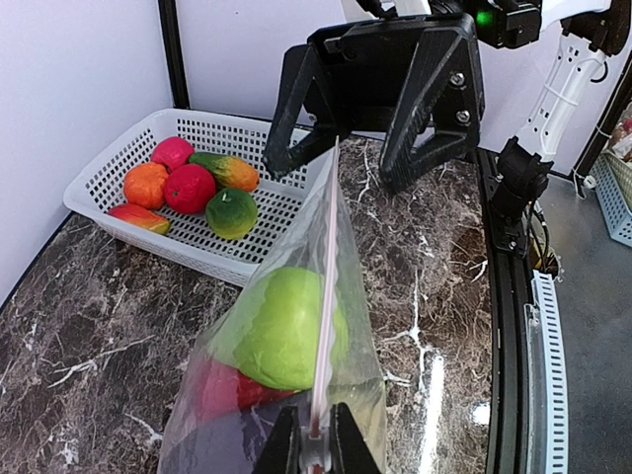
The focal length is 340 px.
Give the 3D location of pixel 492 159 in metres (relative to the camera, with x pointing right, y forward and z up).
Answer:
(0.413, 0.668, 0.177)

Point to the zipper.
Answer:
(326,296)

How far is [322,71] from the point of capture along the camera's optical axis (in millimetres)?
180

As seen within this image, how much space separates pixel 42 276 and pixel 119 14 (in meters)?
0.514

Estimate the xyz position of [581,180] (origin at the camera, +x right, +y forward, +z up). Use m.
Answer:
(0.660, 0.623, 0.141)

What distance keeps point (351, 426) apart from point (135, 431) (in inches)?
13.65

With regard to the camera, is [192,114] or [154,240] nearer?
[154,240]

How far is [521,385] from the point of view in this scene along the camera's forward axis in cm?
34.6

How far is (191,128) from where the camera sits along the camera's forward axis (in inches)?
21.45

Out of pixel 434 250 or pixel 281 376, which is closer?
pixel 281 376

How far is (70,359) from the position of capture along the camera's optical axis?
1.133 ft

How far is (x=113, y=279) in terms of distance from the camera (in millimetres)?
430

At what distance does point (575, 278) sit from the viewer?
45.6cm

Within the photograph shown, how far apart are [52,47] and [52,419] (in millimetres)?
557

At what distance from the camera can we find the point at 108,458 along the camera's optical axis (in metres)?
0.275

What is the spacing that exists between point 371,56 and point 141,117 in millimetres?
691

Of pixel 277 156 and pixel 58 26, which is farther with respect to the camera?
pixel 58 26

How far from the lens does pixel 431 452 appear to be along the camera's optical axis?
11.88 inches
